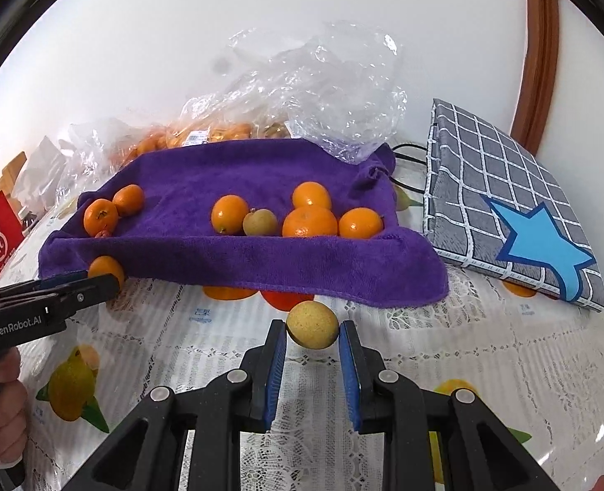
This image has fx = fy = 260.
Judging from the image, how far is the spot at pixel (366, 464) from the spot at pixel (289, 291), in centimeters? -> 11.7
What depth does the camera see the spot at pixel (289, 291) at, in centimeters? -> 16.9
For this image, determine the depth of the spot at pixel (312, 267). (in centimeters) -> 15.7
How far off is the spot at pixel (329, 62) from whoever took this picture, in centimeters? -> 23.2
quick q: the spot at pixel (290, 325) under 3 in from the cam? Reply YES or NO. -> NO
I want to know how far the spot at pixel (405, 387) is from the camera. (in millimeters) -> 66
